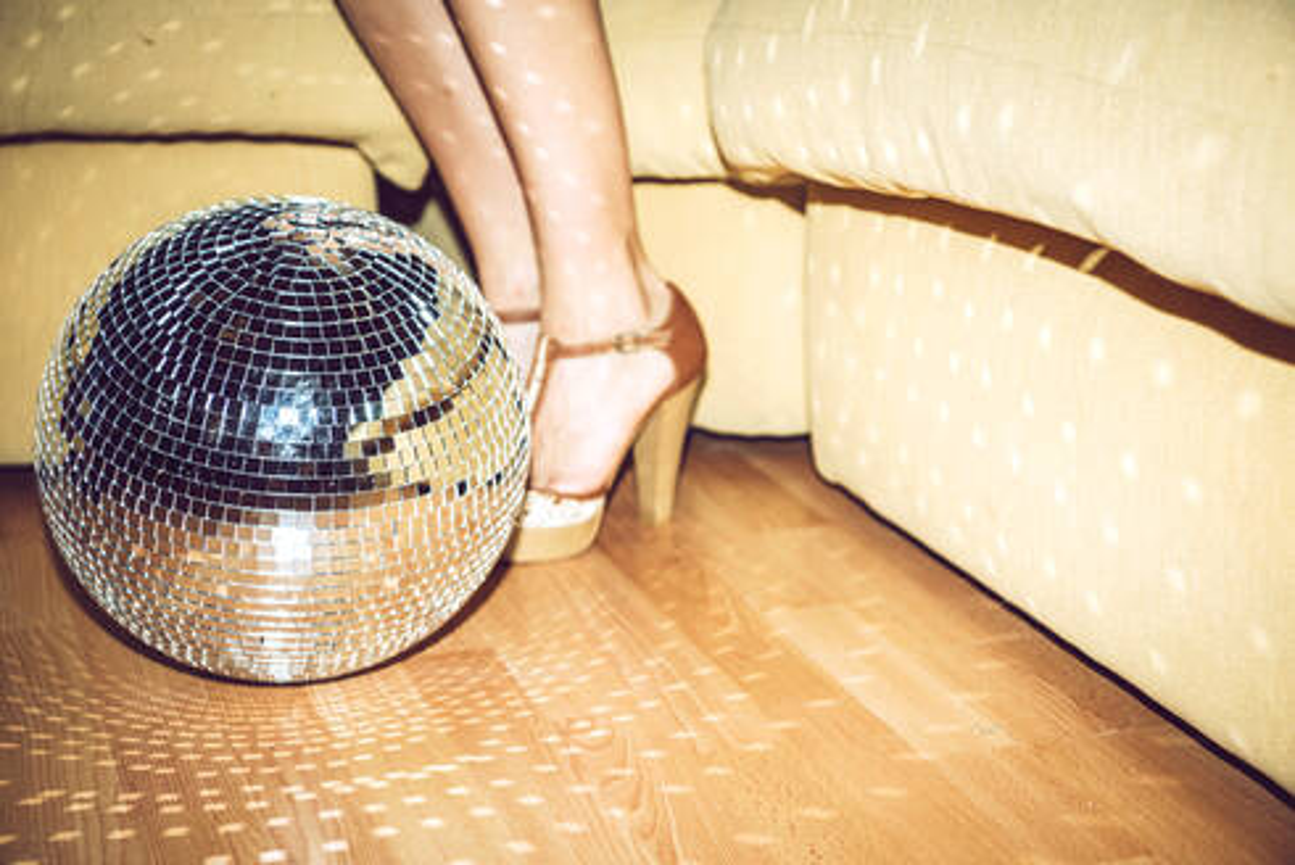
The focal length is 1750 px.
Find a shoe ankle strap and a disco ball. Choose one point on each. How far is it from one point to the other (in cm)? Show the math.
Shoe ankle strap: pixel (621, 338), depth ≈ 120.6 cm
Disco ball: pixel (283, 441), depth ≈ 91.1 cm
Offset in the image plane ≈ 18.5 cm
Depth offset = 120.6 - 91.1 = 29.5 cm
Straight-line distance = sqrt(offset in the image plane^2 + depth offset^2) = sqrt(18.5^2 + 29.5^2) = 34.8 cm
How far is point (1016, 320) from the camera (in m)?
1.044
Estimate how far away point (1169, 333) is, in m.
0.943
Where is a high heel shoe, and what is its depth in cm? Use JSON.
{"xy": [650, 439], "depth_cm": 125.9}
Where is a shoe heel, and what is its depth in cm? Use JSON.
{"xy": [663, 454], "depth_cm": 126.7}
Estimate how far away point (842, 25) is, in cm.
106.8
